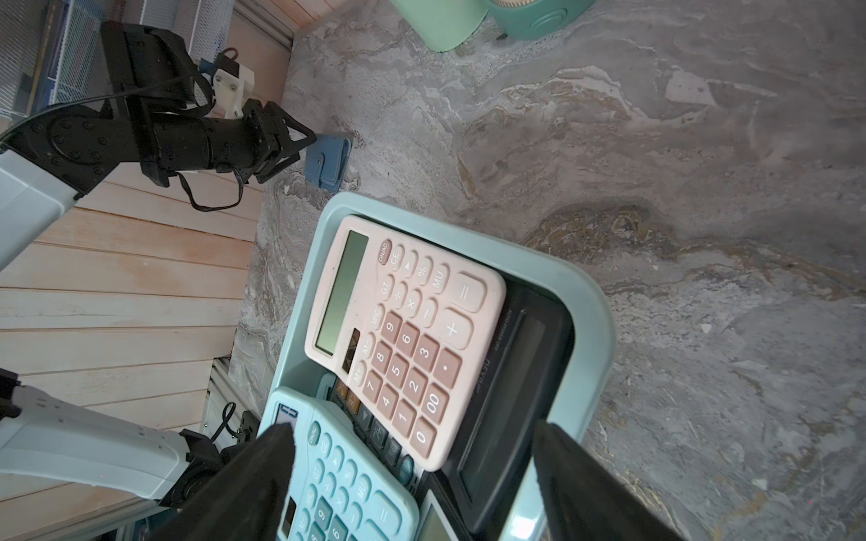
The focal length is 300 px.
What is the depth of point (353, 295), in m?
0.240
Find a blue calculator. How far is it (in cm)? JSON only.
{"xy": [346, 479], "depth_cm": 21.2}
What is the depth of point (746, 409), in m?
0.188
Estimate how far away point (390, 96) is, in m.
0.438
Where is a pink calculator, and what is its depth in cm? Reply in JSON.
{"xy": [402, 336], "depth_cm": 20.2}
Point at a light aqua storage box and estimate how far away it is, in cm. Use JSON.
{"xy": [596, 327], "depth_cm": 11.9}
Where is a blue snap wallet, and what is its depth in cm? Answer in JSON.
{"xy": [328, 158], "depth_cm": 49.7}
